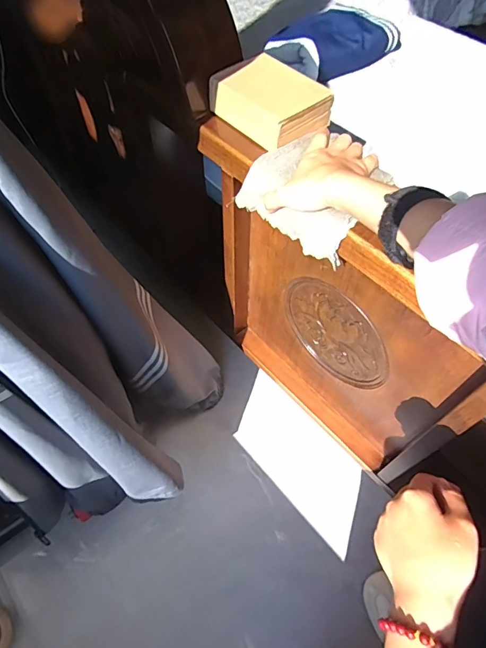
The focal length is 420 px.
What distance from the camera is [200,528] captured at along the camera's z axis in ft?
2.640

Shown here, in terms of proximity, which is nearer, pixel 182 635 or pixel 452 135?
pixel 182 635

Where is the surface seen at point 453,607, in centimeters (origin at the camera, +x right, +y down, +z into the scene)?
(15.0, 20.2, 30.1)

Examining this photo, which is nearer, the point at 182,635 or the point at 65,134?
the point at 182,635

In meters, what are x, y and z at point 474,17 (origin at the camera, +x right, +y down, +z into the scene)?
(0.708, -0.941, 1.297)

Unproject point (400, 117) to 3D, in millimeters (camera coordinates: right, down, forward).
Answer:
(442, -579, 1188)

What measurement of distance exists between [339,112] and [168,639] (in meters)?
1.336

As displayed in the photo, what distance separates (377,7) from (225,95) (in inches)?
35.33

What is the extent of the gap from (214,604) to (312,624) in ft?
0.576

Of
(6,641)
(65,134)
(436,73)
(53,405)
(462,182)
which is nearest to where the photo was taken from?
(53,405)

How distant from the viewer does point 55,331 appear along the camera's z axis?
437mm

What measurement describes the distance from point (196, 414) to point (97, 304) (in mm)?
496

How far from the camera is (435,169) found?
4.147ft

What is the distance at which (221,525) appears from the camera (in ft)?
2.657

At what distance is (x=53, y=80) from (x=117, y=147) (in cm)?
18.4

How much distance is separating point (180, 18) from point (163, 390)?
0.526 m

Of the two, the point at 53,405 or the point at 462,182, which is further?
the point at 462,182

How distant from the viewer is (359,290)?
1.741ft

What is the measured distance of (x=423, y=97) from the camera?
1.119 metres

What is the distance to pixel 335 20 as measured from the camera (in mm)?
890

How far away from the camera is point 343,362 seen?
0.669 m

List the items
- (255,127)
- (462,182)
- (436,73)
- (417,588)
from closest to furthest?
(417,588) → (255,127) → (436,73) → (462,182)

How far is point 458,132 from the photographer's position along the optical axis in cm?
114.1
